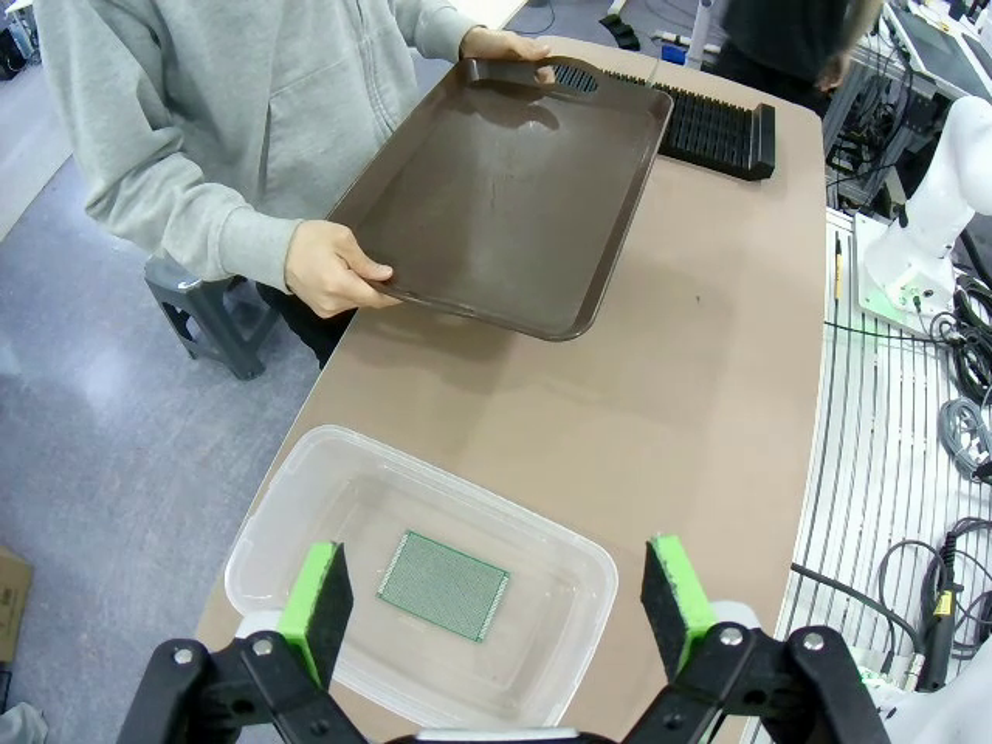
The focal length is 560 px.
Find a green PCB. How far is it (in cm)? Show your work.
Location: (445, 583)
Edges: (390, 563), (496, 608)
Size in pixels = sqrt((496 - 390)**2 + (608 - 563)**2) = 115 px
Real size ~ 11.8 cm
Distance = focal length * real size / size in pixels = 560 * 11.8 / 115 = 57.5 cm
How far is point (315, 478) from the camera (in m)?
0.54
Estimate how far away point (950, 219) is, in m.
0.67
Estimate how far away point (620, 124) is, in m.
0.61
